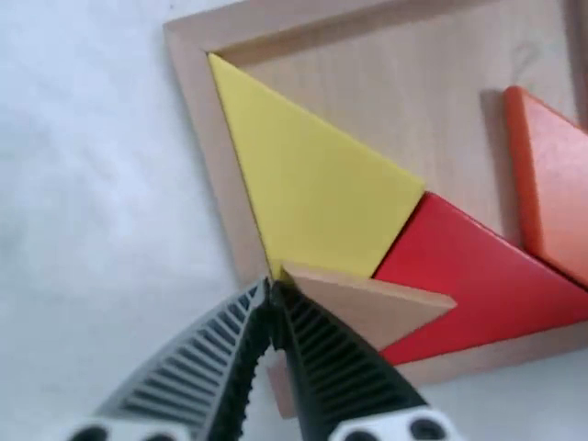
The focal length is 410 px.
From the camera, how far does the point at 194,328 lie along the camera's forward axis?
0.332 feet

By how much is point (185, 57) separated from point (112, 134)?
0.031m

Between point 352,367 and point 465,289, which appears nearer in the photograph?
point 352,367

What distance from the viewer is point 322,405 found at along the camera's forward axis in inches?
3.26

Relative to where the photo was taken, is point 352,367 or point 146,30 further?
point 146,30

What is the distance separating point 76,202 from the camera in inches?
4.82

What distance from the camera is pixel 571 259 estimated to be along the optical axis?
11.8 centimetres

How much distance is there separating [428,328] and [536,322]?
32mm

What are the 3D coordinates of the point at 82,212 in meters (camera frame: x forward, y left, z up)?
(0.123, 0.063, 0.003)

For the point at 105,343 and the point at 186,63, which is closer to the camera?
the point at 186,63

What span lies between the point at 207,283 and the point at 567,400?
0.410ft

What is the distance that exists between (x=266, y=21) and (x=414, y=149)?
0.054 m

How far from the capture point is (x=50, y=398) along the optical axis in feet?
0.440

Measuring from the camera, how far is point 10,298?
5.02 inches

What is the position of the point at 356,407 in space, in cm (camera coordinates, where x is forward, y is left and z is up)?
(8.2, -1.2, -3.7)

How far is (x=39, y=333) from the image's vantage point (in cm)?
13.0

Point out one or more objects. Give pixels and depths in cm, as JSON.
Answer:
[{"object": "tan triangle", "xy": [367, 305], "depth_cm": 11.7}, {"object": "yellow triangle", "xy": [312, 183], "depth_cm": 11.4}, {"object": "red triangle", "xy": [478, 277], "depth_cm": 12.0}]

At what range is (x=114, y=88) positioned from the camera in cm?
11.7
